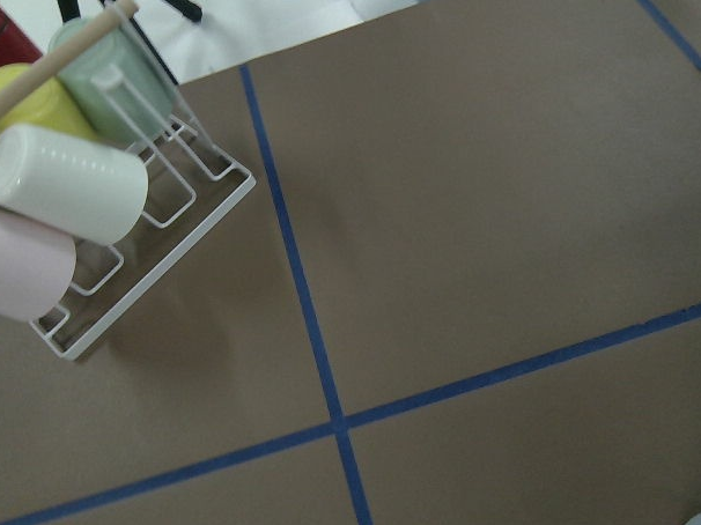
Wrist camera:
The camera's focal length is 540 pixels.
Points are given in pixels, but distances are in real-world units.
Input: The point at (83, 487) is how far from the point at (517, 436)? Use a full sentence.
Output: distance from the point at (517, 436) to the point at (83, 487) is roughly 31.9 centimeters
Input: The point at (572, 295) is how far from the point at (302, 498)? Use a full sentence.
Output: distance from the point at (302, 498) to the point at (572, 295) is roughly 24.2 centimeters
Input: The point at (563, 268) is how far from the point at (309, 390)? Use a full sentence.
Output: distance from the point at (309, 390) to the point at (563, 268) is roughly 21.1 centimeters
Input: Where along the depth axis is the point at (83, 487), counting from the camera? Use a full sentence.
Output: The z-distance from the camera to the point at (83, 487) is 40.2 centimeters.
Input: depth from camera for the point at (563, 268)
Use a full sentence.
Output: In camera coordinates, the point at (563, 268) has a depth of 40.2 centimeters.
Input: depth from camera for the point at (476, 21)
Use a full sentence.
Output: Along the camera's viewing axis, the point at (476, 21) is 50.2 centimeters out.
